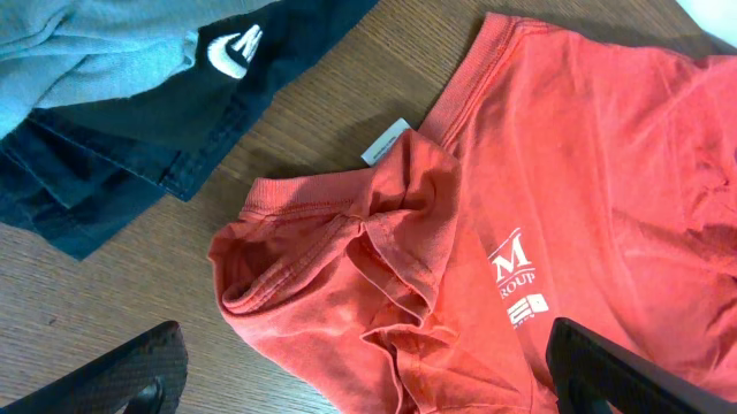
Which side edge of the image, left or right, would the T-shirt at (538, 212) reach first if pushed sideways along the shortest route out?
right

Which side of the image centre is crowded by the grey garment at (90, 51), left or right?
left

